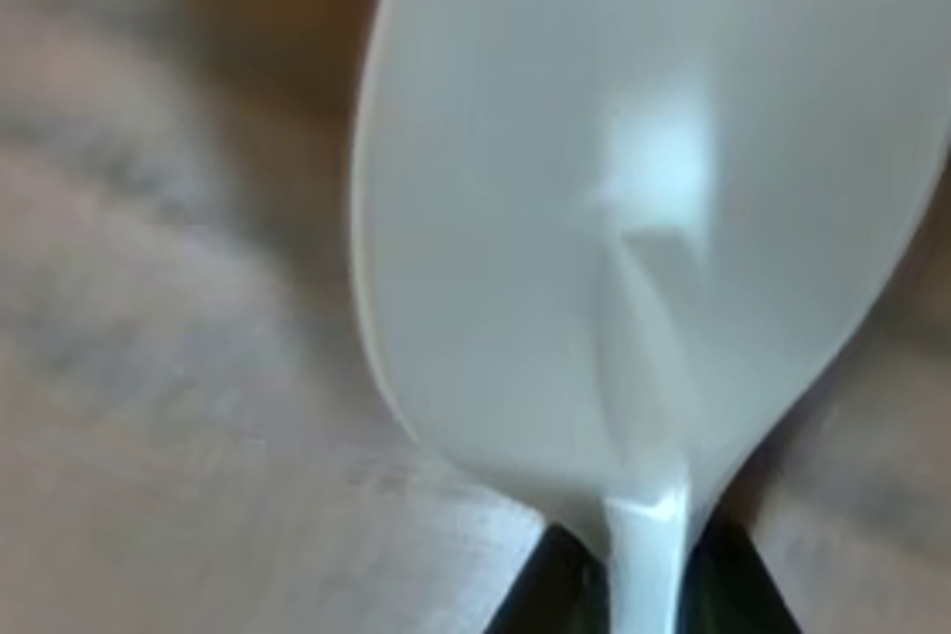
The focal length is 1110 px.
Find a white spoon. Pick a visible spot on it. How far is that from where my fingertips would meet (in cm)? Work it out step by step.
Where the fingertips would meet: at (619, 578), depth ≈ 9.5 cm
White spoon: at (676, 83), depth ≈ 6.9 cm
Forward = object depth - fingertip depth = 6.9 - 9.5 = -2.6 cm
Right of the fingertips ≈ 0.4 cm
Down from the fingertips ≈ -4.0 cm
Total distance = √(forward² + right² + down²) = √((-2.6)² + 0.4² + (-4.0)²) = 4.8 cm
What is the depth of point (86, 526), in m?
0.097
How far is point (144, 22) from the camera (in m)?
0.071
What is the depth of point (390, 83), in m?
0.073
